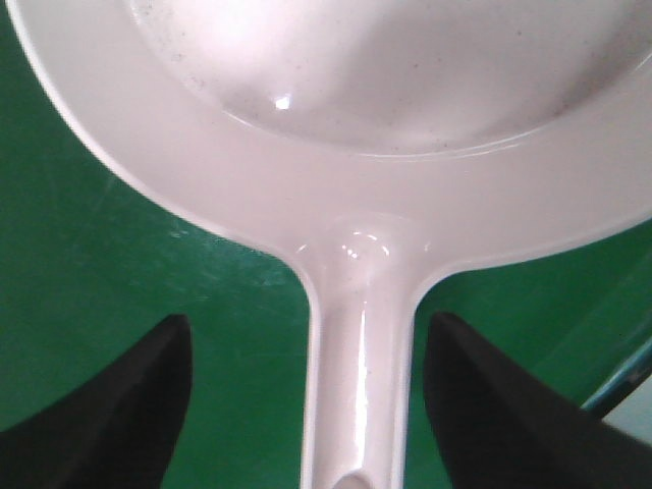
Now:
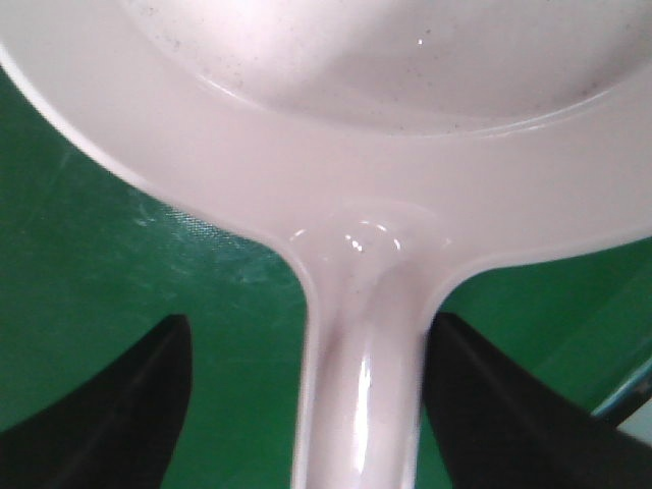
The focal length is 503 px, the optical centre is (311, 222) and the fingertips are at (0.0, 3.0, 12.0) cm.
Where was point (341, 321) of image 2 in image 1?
[339, 314]
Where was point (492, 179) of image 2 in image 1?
[473, 192]
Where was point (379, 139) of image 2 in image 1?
[378, 157]
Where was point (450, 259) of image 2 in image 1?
[431, 262]
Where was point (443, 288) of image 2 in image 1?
[423, 288]
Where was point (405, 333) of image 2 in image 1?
[393, 324]
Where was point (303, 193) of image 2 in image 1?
[308, 208]
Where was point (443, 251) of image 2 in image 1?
[425, 255]
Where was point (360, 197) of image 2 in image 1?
[357, 210]
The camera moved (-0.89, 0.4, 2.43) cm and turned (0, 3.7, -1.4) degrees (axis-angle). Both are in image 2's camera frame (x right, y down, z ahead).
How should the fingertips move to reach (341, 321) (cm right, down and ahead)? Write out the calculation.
Same point in image 1: (339, 314)
Lens distortion: small
With the camera's turn undone = (339, 314) rotated by (0, -3.7, 1.4) degrees = (304, 314)
Shift in x = 304 - 341 = -37 px
Pixels from centre = 304 - 311 = -7 px
Depth = (focal length * move right - pixels from centre * move ahead) / shift = (503 * (-0.89) - (-7) * 2.43) / (-37) = (-447.67 - (-17.01)) / (-37) = -430.66 / (-37) = 11.6 cm
Right of the camera = (x - centre x) * depth / focal length = (341 - 311) * 11.6 / 503 = 0.7 cm
Down from the camera = (y - centre y) * depth / focal length = (321 - 222) * 11.6 / 503 = 2.3 cm
From the fingertips = (right, down, depth) - fingertips = (0.7, 2.3, 11.6) - (0.0, 3.0, 12.0) = (0.7, -0.7, -0.4) cm
Is that point where the fingertips would close? yes
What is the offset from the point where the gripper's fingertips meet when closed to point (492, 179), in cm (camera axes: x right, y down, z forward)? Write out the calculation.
Same point in image 1: (473, 192)
Lens distortion: small
With the camera's turn undone = (473, 192) rotated by (0, -3.7, 1.4) degrees = (439, 196)
Shift in x = 439 - 492 = -53 px
Pixels from centre = 439 - 311 = 128 px
Depth = (focal length * move right - pixels from centre * move ahead) / shift = (503 * (-0.89) - 128 * 2.43) / (-53) = (-447.67 - 311.04) / (-53) = -758.71 / (-53) = 14.3 cm
Right of the camera = (x - centre x) * depth / focal length = (492 - 311) * 14.3 / 503 = 5.1 cm
Down from the camera = (y - centre y) * depth / focal length = (179 - 222) * 14.3 / 503 = -1.2 cm
From the fingertips = (right, down, depth) - fingertips = (5.1, -1.2, 14.3) - (0.0, 3.0, 12.0) = (5.1, -4.2, 2.3) cm
Is that point where the fingertips would close? no
